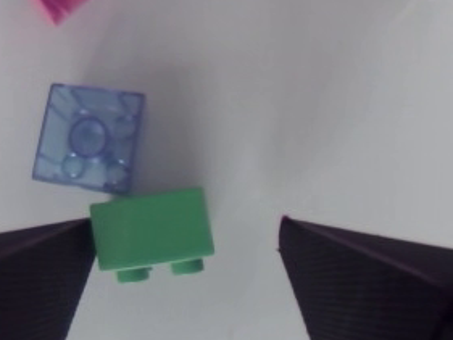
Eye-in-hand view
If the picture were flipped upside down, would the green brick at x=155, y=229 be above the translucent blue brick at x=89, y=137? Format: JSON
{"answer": "yes"}
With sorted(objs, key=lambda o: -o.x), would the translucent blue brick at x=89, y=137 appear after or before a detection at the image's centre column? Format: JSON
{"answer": "after"}
